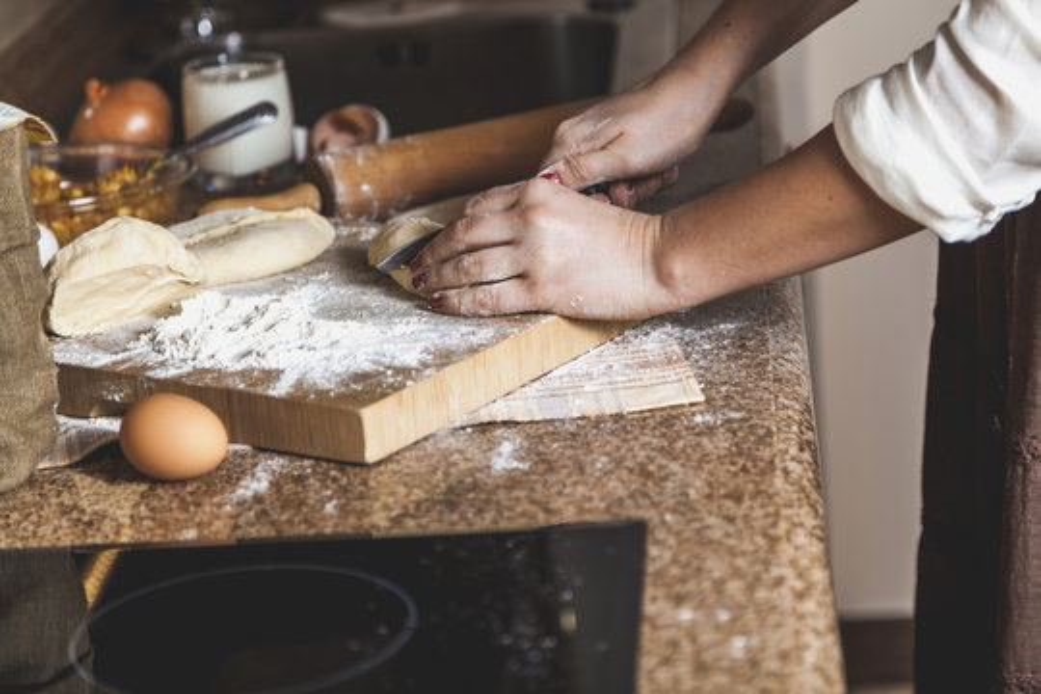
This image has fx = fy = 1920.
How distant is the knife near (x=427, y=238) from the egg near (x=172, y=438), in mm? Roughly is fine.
241 mm
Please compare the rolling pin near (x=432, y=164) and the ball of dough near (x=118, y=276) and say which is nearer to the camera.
the ball of dough
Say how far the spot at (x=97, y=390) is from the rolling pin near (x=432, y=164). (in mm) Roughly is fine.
357 mm
